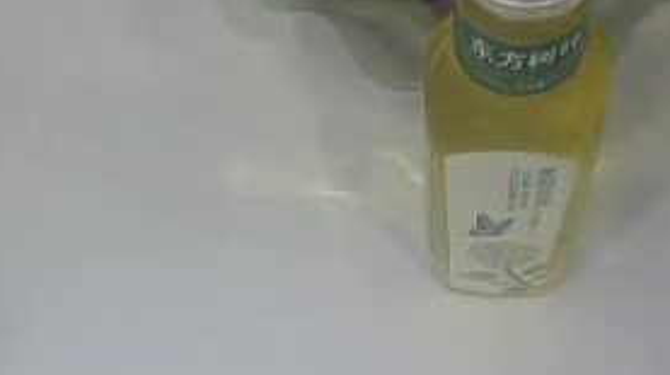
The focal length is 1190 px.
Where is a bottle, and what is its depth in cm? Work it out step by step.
Location: (521, 68)
Opposite edges: (426, 76), (610, 76)
Apparent span = 610 − 426 = 184 px
Real span ≈ 5.8 cm
Depth = focal length × real span ÷ apparent span = 1190 × 5.8 ÷ 184 = 37.5 cm
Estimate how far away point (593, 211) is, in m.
0.508
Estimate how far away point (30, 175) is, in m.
0.530
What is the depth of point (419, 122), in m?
0.528
